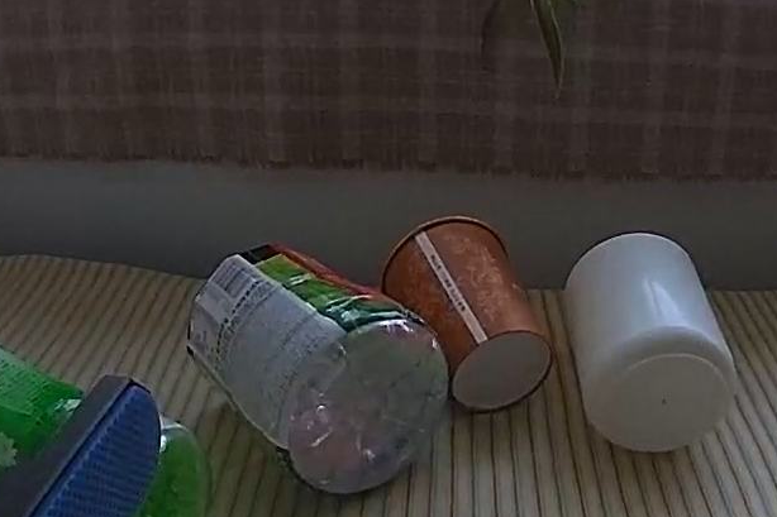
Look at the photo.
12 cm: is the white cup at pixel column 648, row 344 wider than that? Nope.
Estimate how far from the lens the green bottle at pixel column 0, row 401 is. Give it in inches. I'd estimate 9.6 in.
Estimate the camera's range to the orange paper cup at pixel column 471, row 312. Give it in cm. 34.8 cm.
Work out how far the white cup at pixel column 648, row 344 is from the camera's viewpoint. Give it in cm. Around 31.4 cm.
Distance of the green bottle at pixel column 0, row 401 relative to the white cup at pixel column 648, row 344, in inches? ~10.2 in
